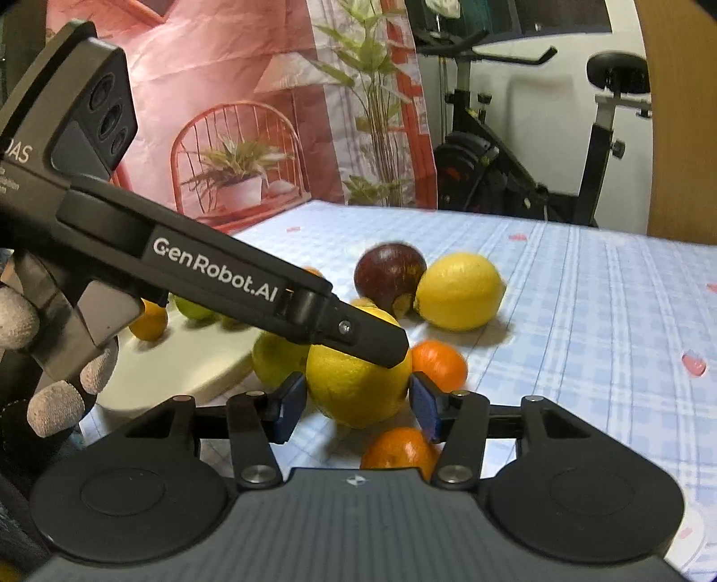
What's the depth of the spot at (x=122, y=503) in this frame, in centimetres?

3.9 cm.

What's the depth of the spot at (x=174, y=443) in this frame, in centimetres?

6.1 cm.

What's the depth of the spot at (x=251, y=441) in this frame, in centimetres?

6.9 cm.

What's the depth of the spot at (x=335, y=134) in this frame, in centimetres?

98.7 cm.

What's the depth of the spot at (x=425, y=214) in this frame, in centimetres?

50.8 cm.

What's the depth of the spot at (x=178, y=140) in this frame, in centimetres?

77.8 cm.

